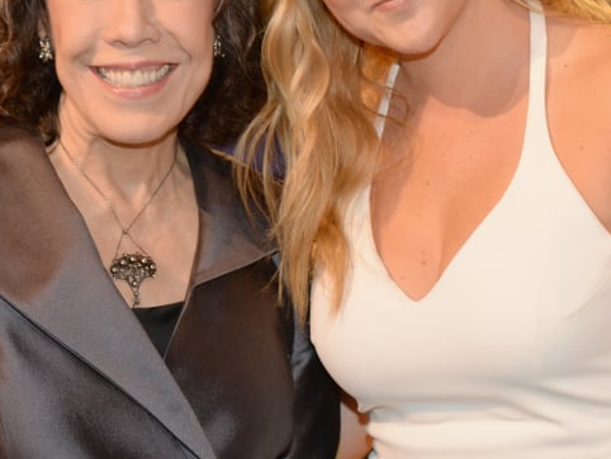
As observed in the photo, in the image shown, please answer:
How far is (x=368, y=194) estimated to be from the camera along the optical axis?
6.93ft

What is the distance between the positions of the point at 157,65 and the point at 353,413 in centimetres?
59

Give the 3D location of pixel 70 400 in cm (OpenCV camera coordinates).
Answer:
(-28, 21, 192)

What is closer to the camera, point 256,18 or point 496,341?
point 496,341

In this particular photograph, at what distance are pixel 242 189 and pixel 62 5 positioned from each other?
365 millimetres

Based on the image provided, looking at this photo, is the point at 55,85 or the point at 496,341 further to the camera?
the point at 55,85

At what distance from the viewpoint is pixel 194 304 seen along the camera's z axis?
2053mm

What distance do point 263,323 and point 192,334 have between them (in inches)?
4.3

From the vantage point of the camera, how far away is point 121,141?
2.04 meters

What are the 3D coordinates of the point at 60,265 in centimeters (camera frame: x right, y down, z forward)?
(-30, 4, 197)

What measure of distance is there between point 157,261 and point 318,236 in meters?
0.22

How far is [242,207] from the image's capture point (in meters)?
2.21

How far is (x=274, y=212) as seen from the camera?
2.20 m

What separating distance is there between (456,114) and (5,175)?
23.1 inches

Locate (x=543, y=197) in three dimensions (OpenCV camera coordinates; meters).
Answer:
(0.27, -0.04, 1.85)

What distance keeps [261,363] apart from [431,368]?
0.88 feet

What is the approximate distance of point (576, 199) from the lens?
1.83 m

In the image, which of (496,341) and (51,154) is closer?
(496,341)

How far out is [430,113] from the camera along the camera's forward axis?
2105 millimetres

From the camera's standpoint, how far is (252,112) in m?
2.36

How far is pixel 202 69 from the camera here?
6.90ft
